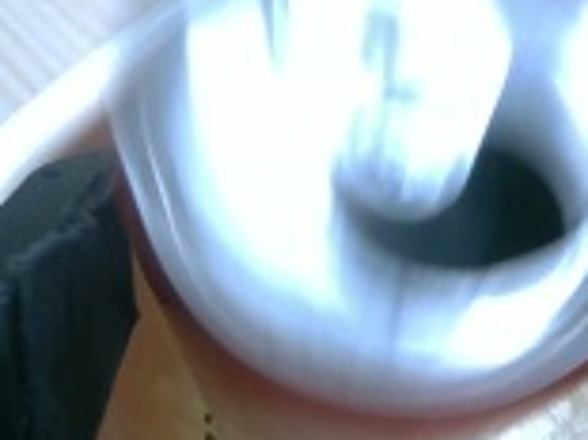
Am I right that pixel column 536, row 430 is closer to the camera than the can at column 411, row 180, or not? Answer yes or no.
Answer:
No
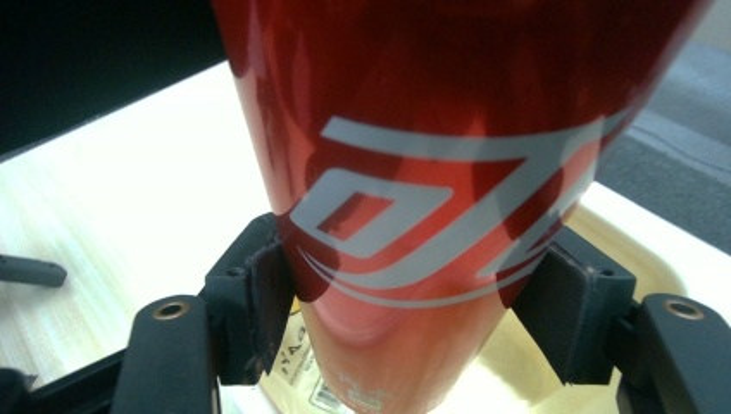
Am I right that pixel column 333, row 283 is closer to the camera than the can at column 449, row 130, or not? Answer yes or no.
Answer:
No
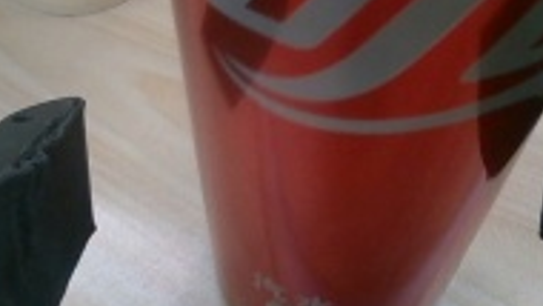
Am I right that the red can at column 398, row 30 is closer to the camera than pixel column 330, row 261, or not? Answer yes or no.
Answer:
Yes
